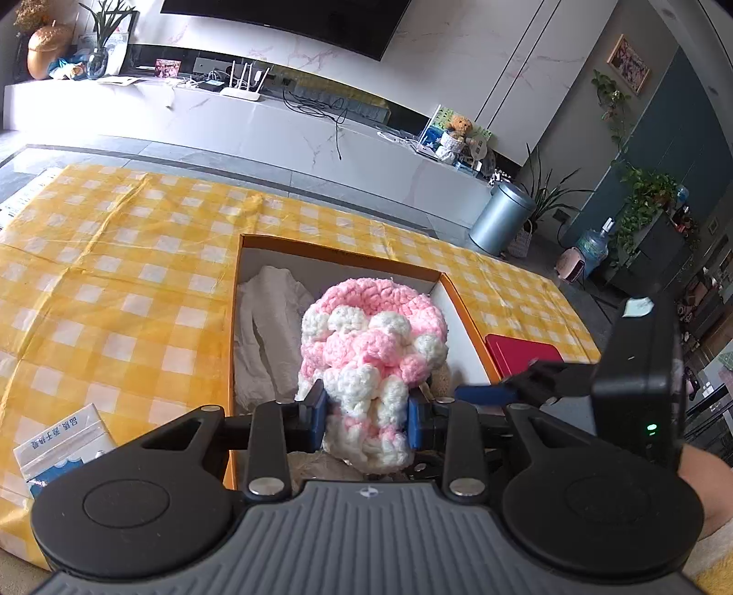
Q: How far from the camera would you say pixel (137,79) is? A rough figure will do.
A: 112 centimeters.
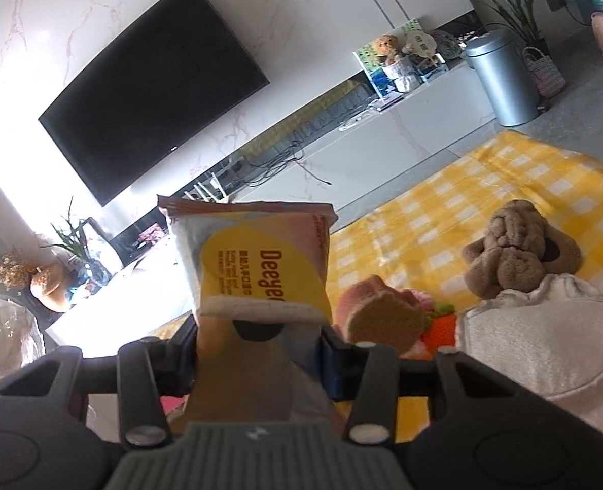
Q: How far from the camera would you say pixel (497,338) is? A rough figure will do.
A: 22 centimeters.
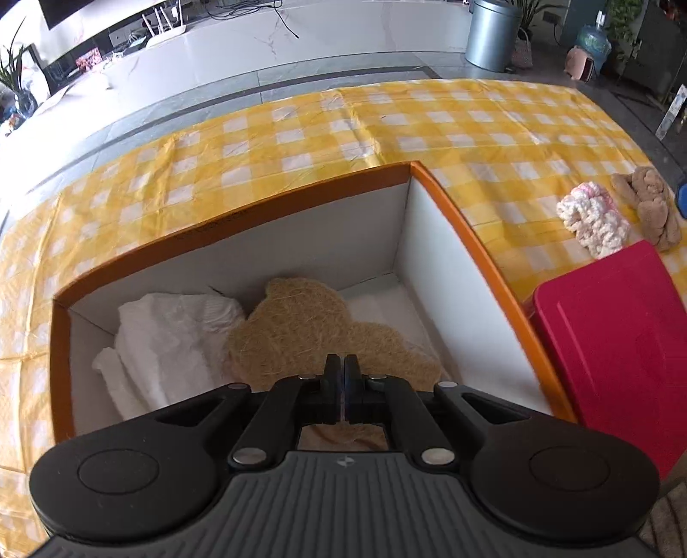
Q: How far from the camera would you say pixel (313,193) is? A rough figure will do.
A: 15 centimeters.
